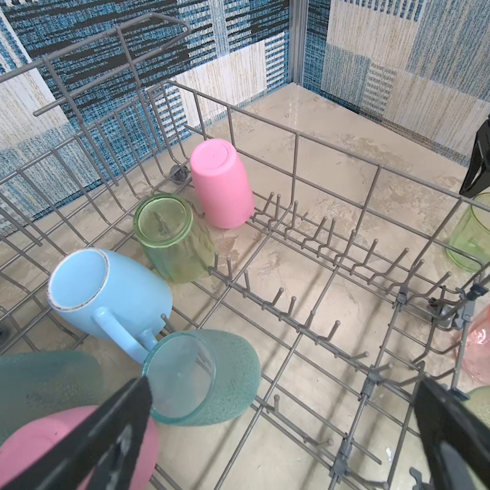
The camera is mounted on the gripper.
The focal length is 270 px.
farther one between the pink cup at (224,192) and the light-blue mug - the pink cup
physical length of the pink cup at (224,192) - 11.7 centimeters
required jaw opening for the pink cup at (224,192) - 6.8 centimeters
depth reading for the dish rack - 43.2 centimeters
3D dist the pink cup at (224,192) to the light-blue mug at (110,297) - 16.7 centimeters
